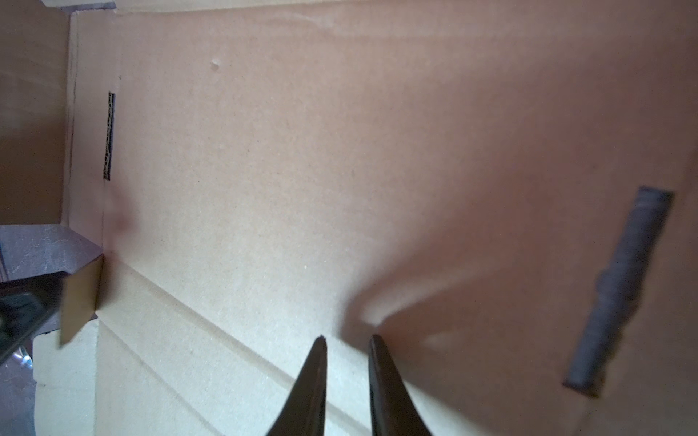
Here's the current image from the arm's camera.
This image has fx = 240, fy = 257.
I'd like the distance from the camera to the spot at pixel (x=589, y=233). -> 6.9 centimeters.
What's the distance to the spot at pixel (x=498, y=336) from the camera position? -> 8.0 centimeters.
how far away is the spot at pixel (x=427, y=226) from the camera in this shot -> 8.8 centimeters.
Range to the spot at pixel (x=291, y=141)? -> 11.0 centimeters.
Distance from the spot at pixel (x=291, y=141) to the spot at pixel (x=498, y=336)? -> 10.5 centimeters.
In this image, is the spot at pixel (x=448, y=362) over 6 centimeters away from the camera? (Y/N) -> Y.
